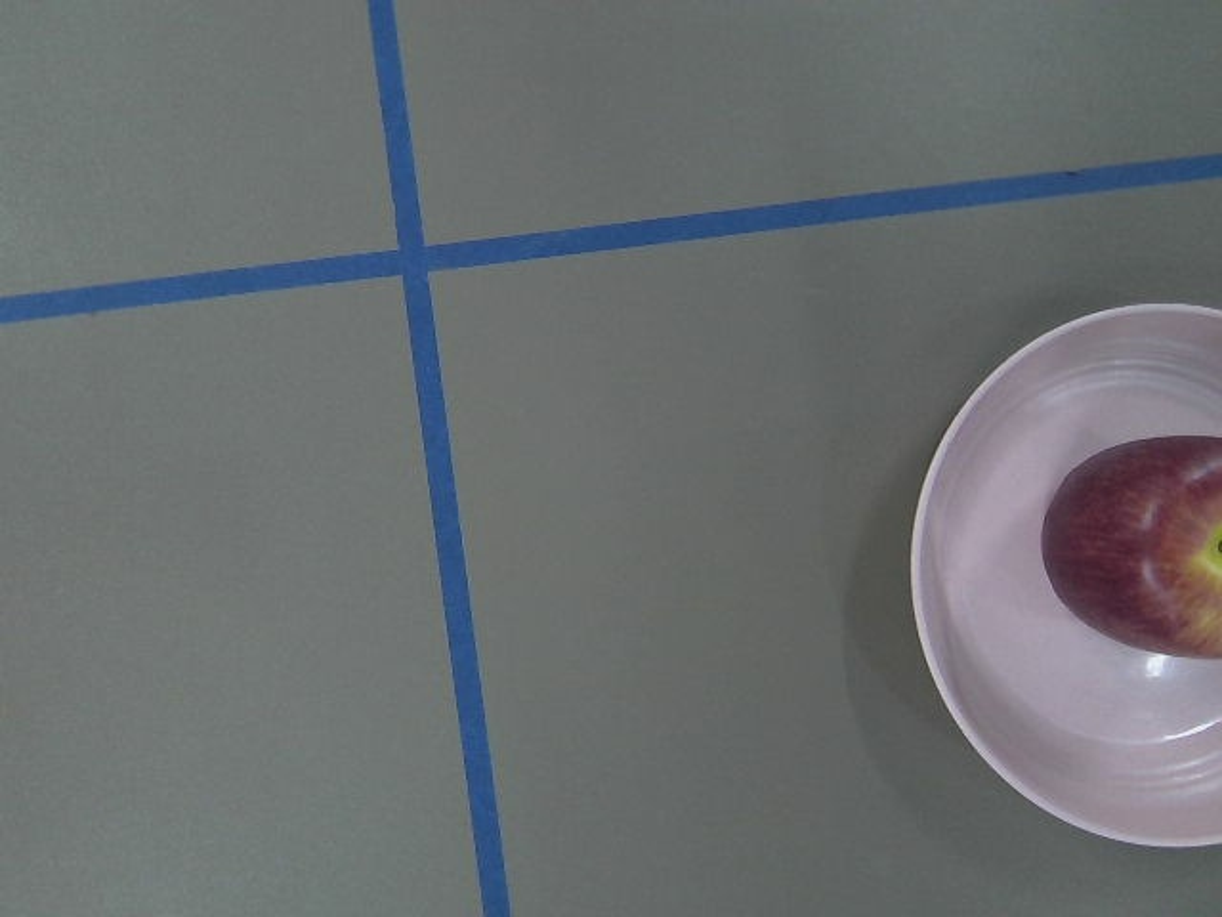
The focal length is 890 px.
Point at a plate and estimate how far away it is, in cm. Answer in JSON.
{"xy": [1100, 726], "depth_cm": 34.1}
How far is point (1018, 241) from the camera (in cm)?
35.8
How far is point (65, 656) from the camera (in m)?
0.334
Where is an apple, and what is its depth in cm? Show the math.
Pixel: (1131, 539)
Endpoints: (1131, 442), (1131, 644)
Size in pixels = 644 − 442 = 202 px
Physical size ≈ 7.0 cm
Depth = focal length × physical size / size in pixels = 890 × 7.0 / 202 = 30.8 cm
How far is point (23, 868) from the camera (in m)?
0.330
